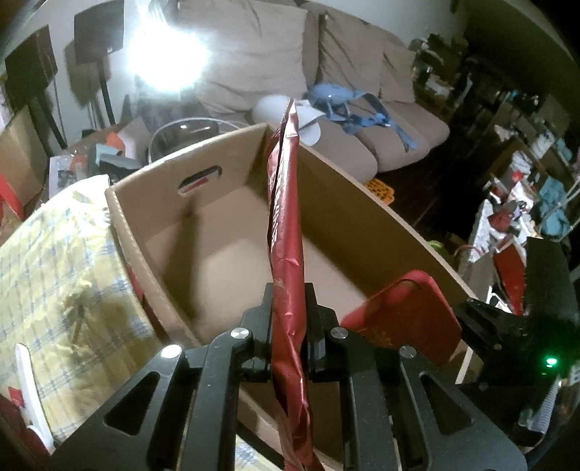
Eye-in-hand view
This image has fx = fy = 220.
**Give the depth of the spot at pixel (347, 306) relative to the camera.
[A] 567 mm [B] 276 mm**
[B] 276 mm

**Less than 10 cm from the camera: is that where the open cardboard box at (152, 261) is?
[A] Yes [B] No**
[B] No

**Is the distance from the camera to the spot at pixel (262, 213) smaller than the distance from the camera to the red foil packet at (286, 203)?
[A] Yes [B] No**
[B] No

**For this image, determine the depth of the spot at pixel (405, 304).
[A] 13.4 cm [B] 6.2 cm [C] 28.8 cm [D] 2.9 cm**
[A] 13.4 cm

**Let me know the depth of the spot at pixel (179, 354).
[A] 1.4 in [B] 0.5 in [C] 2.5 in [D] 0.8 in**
[C] 2.5 in

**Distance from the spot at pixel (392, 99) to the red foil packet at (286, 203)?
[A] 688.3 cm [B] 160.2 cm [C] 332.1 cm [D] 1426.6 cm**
[B] 160.2 cm

